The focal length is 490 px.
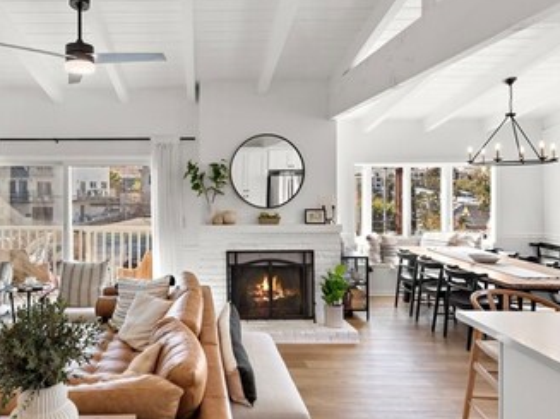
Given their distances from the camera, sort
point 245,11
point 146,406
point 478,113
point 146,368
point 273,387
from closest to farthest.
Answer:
point 146,406
point 146,368
point 273,387
point 245,11
point 478,113

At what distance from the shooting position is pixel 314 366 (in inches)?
173

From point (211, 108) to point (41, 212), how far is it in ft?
7.74

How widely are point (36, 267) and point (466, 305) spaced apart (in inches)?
179

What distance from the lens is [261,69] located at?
5.09m

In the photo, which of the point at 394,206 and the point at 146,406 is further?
the point at 394,206

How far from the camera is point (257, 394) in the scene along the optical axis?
2.68m

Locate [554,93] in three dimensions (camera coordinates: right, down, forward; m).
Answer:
(3.06, -1.36, 6.31)

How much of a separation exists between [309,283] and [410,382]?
1.71 metres

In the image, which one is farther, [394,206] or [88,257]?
[394,206]

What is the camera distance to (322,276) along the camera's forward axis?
220 inches

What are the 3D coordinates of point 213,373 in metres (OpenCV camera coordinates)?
(-0.32, 0.76, 2.32)

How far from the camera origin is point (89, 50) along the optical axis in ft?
9.59

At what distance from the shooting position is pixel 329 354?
4748mm

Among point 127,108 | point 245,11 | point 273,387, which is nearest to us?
point 273,387

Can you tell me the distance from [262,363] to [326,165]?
2.98 metres

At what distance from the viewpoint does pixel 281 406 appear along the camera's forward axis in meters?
2.59

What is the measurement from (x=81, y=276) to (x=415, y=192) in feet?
16.2

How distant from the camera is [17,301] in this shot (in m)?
4.68

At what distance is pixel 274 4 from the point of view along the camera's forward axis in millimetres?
3779

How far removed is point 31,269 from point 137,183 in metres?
1.53

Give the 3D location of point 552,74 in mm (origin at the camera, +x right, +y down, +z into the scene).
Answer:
(2835, -1463, 5860)

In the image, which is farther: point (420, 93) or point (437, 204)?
point (437, 204)
